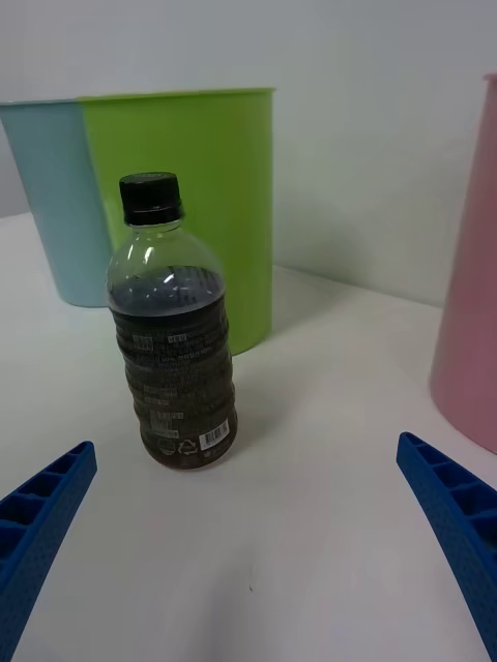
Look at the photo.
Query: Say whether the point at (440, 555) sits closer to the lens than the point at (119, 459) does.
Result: Yes.
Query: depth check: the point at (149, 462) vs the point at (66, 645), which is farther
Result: The point at (149, 462) is more distant.
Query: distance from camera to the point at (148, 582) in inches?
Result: 8.3 inches, roughly.
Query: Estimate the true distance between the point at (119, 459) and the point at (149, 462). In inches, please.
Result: approx 0.9 inches
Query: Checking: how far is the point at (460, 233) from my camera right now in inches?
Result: Estimated at 10.5 inches.
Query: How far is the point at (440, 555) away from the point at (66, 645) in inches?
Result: Somewhere around 7.6 inches.
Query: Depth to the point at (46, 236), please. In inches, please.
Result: Its depth is about 18.0 inches.
